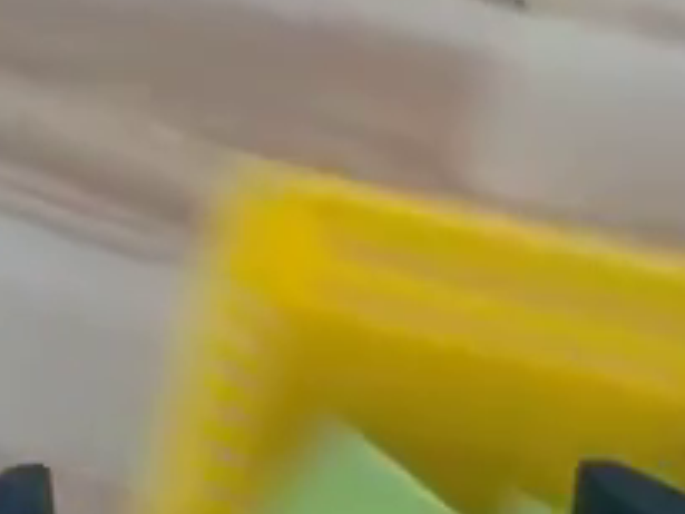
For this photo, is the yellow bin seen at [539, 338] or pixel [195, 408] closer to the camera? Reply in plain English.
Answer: It looks like pixel [195, 408] is nearer.
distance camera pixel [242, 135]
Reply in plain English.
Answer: The depth is 25.1 cm.
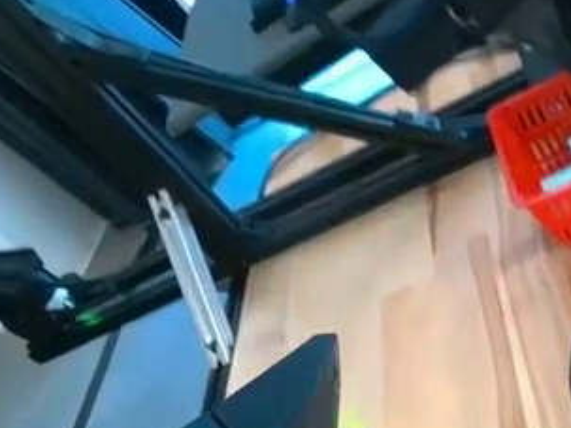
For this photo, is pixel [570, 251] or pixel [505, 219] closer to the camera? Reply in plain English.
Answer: It looks like pixel [570, 251] is nearer.
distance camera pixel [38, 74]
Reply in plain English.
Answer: The depth is 47.5 cm.
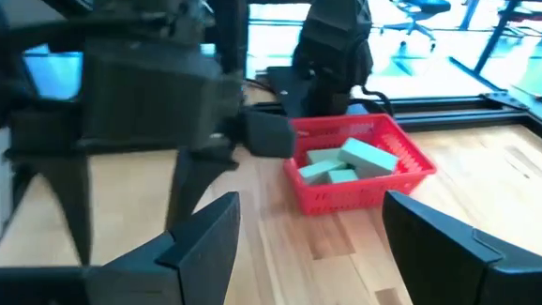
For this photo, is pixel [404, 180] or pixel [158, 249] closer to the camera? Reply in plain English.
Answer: It looks like pixel [158, 249] is nearer.
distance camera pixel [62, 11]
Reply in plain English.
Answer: The depth is 27.6 cm.
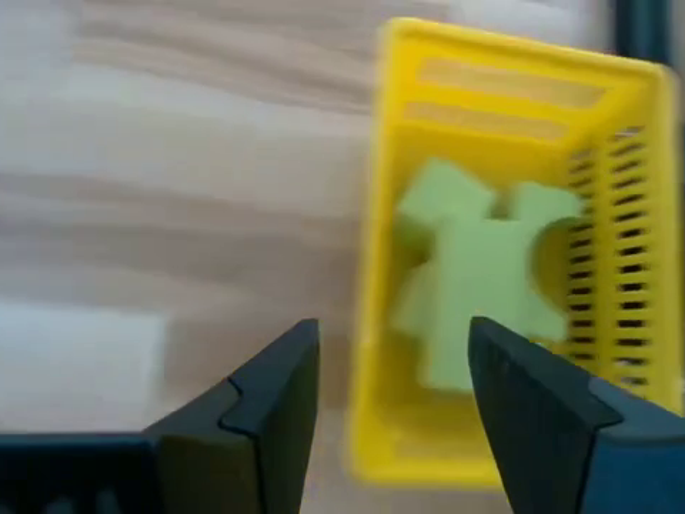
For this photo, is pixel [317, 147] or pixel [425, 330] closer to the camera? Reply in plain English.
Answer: It looks like pixel [425, 330] is nearer.
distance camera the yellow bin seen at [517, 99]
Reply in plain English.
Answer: The depth is 19.1 cm.
